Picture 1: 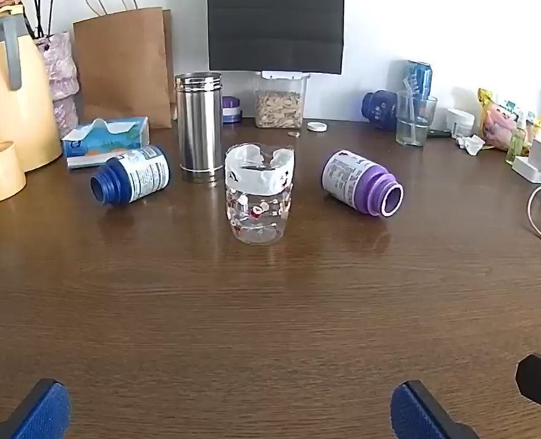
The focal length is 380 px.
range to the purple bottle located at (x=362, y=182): 0.425 m
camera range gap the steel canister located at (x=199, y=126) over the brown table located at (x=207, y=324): 0.196 m
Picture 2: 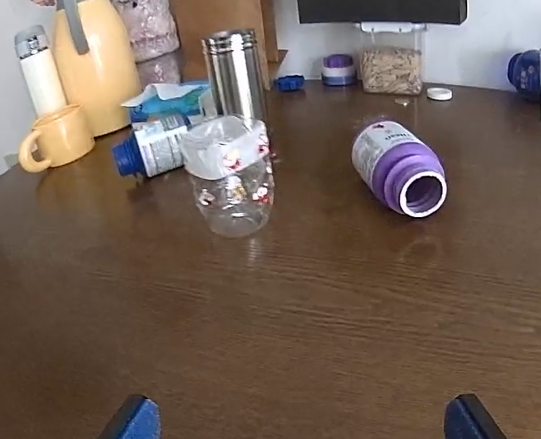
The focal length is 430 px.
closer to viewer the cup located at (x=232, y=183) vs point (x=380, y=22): the cup located at (x=232, y=183)
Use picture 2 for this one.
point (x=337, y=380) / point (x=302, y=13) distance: 0.570 m
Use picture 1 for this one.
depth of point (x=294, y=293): 0.326 m
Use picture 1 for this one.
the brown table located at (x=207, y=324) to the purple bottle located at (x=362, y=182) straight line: 0.240 m
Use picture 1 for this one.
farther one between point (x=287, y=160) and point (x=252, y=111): point (x=252, y=111)
